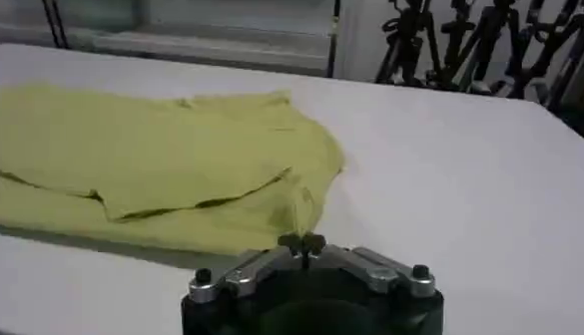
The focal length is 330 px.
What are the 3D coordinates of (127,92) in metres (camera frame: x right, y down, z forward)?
(-0.275, -0.126, 0.552)

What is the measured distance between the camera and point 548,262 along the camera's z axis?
273mm

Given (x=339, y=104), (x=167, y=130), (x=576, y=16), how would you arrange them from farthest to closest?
(x=576, y=16), (x=339, y=104), (x=167, y=130)

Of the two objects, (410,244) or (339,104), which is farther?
(339,104)

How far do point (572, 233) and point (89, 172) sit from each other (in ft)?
1.564

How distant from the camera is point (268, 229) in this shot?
278 millimetres

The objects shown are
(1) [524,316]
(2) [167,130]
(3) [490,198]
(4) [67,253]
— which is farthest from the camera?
(2) [167,130]

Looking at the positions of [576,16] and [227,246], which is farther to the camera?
[576,16]

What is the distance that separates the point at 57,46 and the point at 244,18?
2.334 feet

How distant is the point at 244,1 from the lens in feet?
4.571

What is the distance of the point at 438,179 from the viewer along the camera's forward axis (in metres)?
0.373

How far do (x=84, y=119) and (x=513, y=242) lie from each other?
0.507 m

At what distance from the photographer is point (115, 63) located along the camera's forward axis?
2.282 ft

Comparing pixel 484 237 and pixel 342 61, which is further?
pixel 342 61

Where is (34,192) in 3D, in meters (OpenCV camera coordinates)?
(-0.244, 0.024, 0.310)

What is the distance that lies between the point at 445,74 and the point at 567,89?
38.4 centimetres

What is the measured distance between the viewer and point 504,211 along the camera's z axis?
32.9 cm

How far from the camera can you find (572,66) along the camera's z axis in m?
1.013

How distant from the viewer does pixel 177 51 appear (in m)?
1.174

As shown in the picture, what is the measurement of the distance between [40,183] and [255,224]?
0.716 ft

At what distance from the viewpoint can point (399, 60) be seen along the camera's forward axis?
1107 mm

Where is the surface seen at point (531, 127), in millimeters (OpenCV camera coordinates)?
(373, -63, 509)

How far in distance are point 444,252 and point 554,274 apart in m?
0.085
